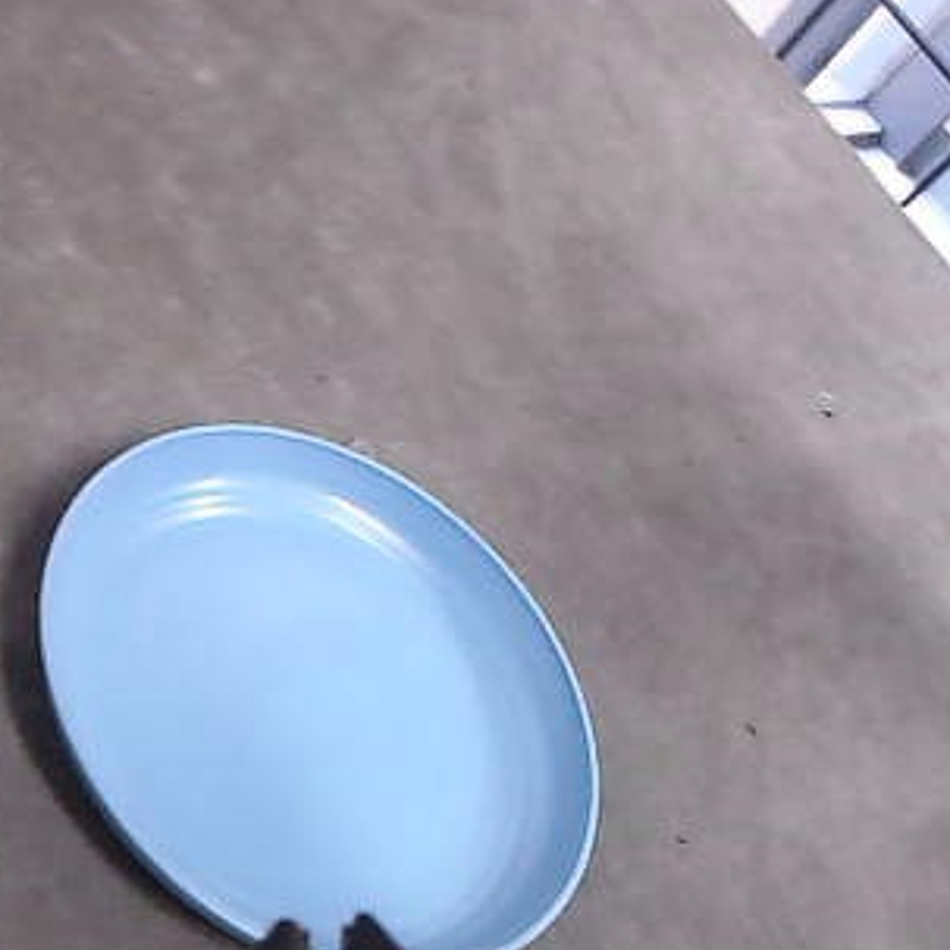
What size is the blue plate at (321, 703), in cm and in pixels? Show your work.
Real size ≈ 19.8 cm
Opposite edges: (91, 478), (541, 928)
Size in pixels = √((541 - 91)² + (928 - 478)²) = 636 px
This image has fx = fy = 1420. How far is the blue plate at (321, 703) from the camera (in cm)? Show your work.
Depth = focal length · real size / size in pixels = 1420 · 19.8 / 636 = 44.2 cm
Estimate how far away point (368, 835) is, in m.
0.45
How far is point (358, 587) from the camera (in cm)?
50.7
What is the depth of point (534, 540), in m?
0.58
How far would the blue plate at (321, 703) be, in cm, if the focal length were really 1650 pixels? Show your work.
Depth = focal length · real size / size in pixels = 1650 · 19.8 / 636 = 51.4 cm
